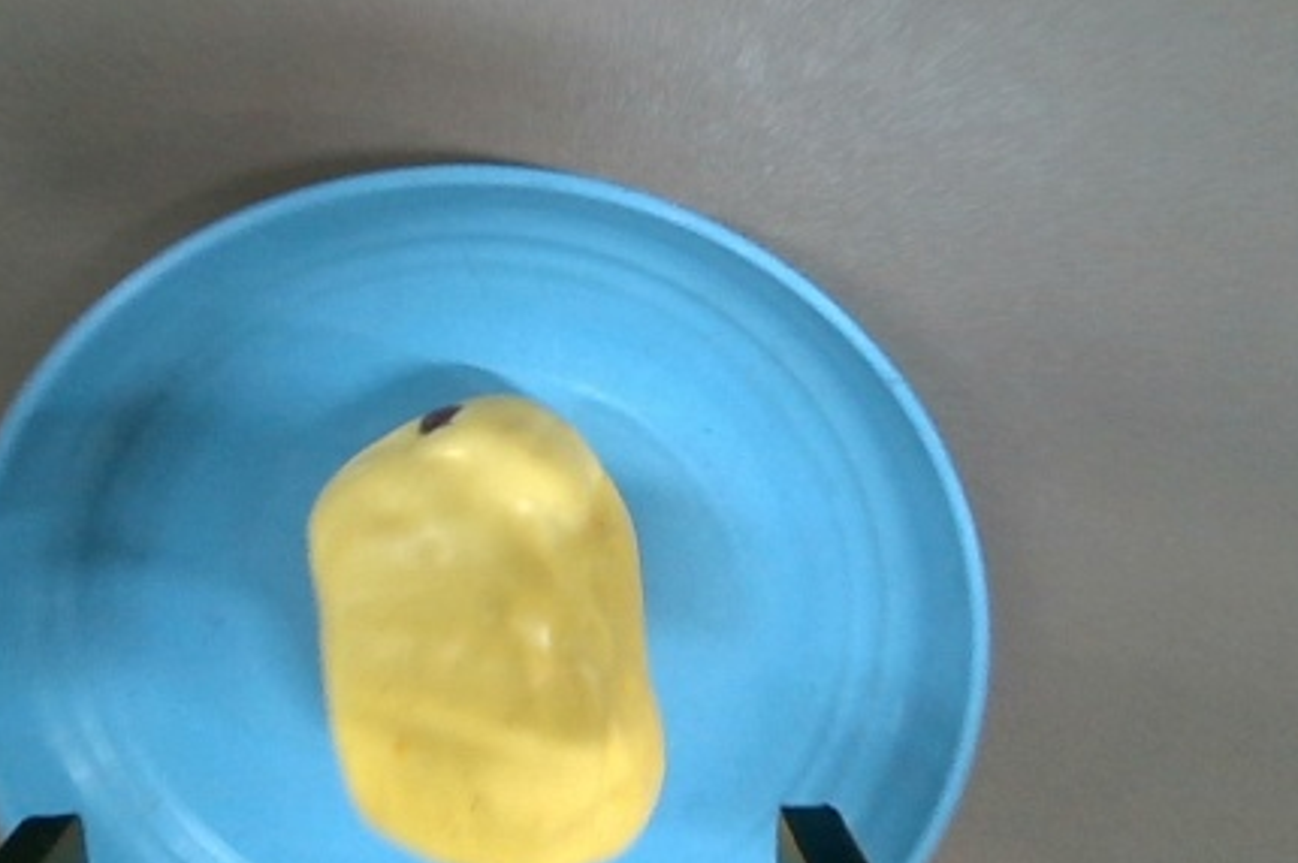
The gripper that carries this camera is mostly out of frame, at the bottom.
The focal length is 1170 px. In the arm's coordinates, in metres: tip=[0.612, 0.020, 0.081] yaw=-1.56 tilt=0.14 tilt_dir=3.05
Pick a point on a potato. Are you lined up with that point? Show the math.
Potato: at (487, 635)
Spot straight below the gripper: (447, 720)
Error right in the picture ≈ 0.007 m
Error up in the picture ≈ 0.014 m
Picture right, in the arm's axes = (cos(yaw), sin(yaw)) = (cos(-1.56), sin(-1.56)) = (0.011, -1.000)
Picture up, in the arm's axes = (-sin(yaw), cos(yaw)) = (1.000, 0.011)
Move = error right × picture right + error up × picture up = 0.007 × (0.011, -1.000) + 0.014 × (1.000, 0.011) = (0.014, -0.007) m
New position = tip + move = (0.612, 0.020) + (0.014, -0.007) = (0.626, 0.013) m
Distance to move = √(0.014² + (-0.007)²) = 0.016 m
Lined up (within 0.02 m)? 0.016 < 0.02, so yes
